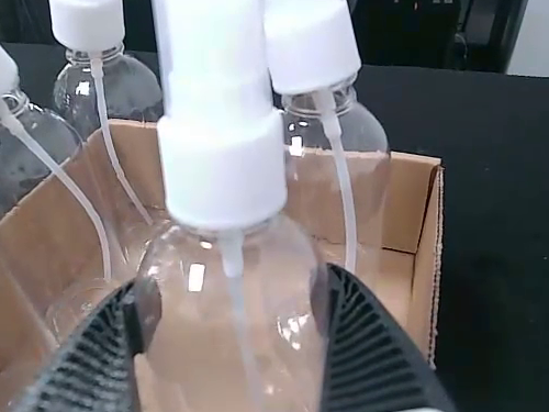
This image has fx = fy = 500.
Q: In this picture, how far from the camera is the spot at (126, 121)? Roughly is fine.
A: 18 centimetres
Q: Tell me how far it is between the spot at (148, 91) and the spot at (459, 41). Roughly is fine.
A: 199 centimetres
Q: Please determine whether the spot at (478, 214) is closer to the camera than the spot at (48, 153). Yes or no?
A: no
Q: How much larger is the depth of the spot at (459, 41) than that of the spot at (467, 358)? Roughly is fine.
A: 175 centimetres
